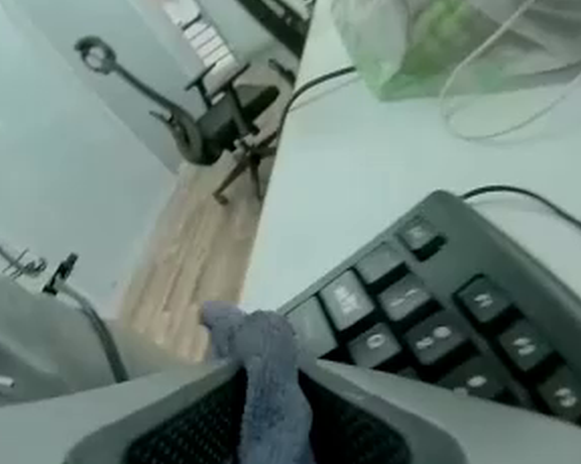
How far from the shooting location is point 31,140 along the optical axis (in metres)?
1.506

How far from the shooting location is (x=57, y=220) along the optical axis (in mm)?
1593

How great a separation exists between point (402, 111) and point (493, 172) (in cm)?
9.7

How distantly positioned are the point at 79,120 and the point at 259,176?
4.646 ft

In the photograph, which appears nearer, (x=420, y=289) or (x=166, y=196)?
(x=420, y=289)

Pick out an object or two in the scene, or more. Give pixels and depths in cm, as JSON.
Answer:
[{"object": "keyboard", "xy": [481, 321], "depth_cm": 9.4}]

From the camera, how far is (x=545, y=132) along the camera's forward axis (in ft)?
0.456

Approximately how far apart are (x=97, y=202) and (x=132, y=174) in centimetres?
37.7

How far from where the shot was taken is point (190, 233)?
5.999 ft

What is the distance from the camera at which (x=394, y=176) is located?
185 mm

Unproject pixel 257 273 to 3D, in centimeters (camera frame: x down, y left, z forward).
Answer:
(2.8, 2.2, 20.1)

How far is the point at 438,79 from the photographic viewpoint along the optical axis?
19.9cm

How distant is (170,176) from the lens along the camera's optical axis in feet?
7.932

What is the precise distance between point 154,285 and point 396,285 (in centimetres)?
184.7

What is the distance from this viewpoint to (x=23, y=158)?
1.456 meters

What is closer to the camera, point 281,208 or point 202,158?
point 281,208

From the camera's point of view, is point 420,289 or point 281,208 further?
point 281,208

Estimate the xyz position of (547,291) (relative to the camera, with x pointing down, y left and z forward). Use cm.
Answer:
(2.1, -8.6, 8.5)
